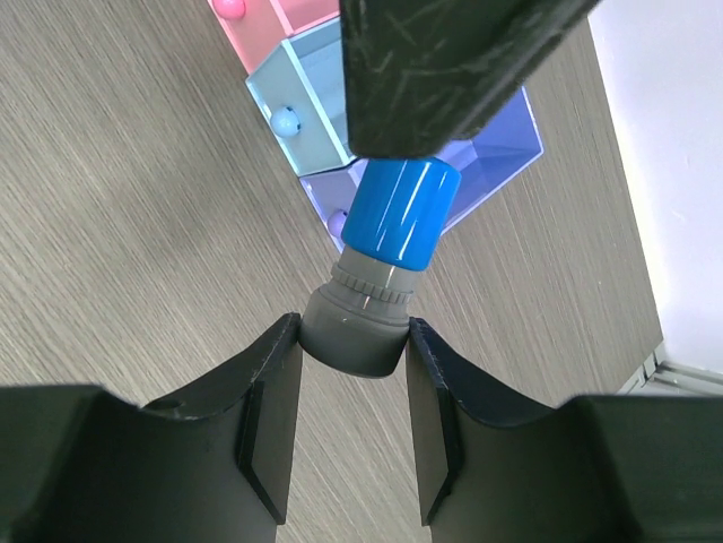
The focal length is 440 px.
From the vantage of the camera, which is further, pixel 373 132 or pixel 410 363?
pixel 410 363

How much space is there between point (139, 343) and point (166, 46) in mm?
188

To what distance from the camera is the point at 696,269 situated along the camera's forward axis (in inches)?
21.15

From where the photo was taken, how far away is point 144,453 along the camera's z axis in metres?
0.046

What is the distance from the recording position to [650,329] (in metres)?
0.587

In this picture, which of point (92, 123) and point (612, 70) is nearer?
point (92, 123)

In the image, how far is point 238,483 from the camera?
0.230 ft

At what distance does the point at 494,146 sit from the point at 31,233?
34.0cm

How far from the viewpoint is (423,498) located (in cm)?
10.7

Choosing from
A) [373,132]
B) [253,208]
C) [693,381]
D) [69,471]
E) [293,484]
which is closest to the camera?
[69,471]

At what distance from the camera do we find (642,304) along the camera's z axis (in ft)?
1.878

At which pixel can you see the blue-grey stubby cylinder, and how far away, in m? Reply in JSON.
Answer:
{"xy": [385, 243], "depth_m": 0.120}

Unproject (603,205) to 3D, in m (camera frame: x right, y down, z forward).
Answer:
(0.281, -0.077, 0.512)

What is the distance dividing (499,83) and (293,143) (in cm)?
25.9

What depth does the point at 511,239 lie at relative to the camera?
1.443ft

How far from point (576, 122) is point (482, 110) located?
48.5cm

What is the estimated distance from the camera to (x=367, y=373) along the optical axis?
0.408 ft

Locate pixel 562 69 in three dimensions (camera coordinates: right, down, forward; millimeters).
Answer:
(207, -210, 456)
